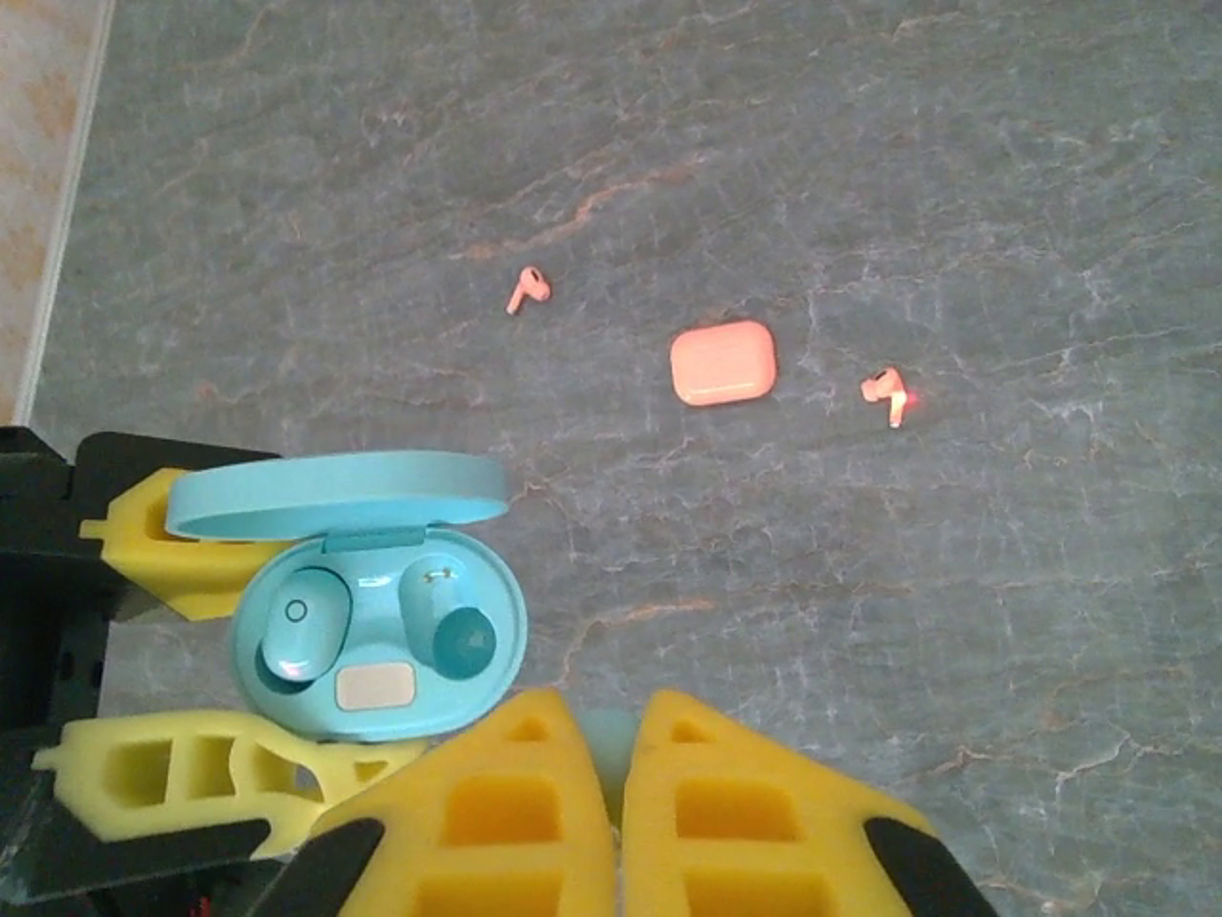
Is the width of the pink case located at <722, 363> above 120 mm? No
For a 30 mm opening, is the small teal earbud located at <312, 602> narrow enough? Yes
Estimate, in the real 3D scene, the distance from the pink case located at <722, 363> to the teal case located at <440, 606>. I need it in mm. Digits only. 310
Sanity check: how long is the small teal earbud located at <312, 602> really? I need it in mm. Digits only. 21
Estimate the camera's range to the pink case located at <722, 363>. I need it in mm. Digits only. 432
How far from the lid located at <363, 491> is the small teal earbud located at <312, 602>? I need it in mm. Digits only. 39
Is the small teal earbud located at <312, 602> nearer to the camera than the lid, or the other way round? lid
